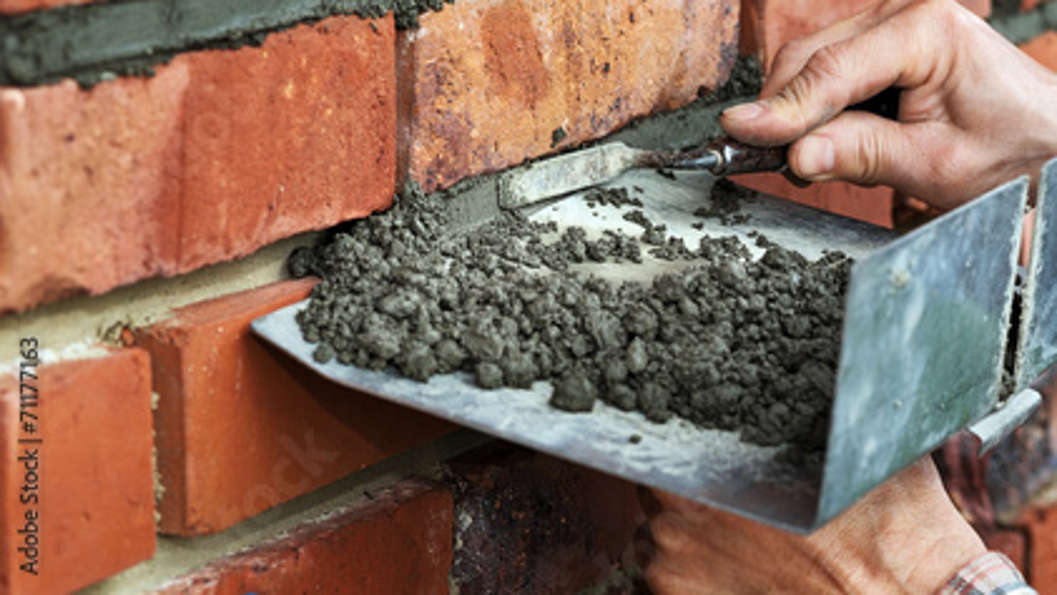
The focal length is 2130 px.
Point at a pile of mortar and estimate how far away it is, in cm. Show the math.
Pixel: (583, 317)
Endpoints: (292, 267), (834, 347)
Size in the image = √((834 − 292)² + (347 − 267)²) = 548 px
Physical size ≈ 20.6 cm
Distance from the camera = focal length × physical size / size in the image = 2130 × 20.6 / 548 = 80.1 cm
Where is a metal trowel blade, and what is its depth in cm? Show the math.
Pixel: (568, 174)
Endpoints: (498, 194), (651, 151)
Size in the image = √((651 − 498)² + (194 − 151)²) = 159 px
Physical size ≈ 6.7 cm
Distance from the camera = focal length × physical size / size in the image = 2130 × 6.7 / 159 = 89.8 cm
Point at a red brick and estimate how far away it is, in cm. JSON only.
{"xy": [566, 58], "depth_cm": 89.8}
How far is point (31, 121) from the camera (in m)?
0.714
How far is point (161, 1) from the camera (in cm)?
74.5
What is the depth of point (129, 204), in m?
0.743
